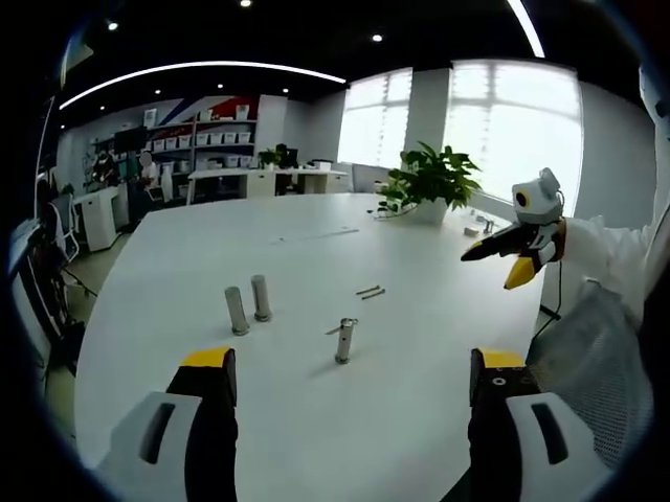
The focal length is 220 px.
The depth of the point at (332, 412) is 18.1 cm.
The depth of the pins seen at (237, 311) is 24.3 cm.
The depth of the point at (315, 161) is 380.8 cm.
The depth of the point at (437, 104) is 228.1 cm.
The depth of the point at (389, 256) is 54.6 cm.
The depth of the point at (174, 362) is 18.2 cm.
In this photo, of the point at (380, 132) and the point at (289, 419), the one closer to the camera is the point at (289, 419).
distance from the pins seen at (237, 311) to the point at (389, 256) is roughly 39.1 cm
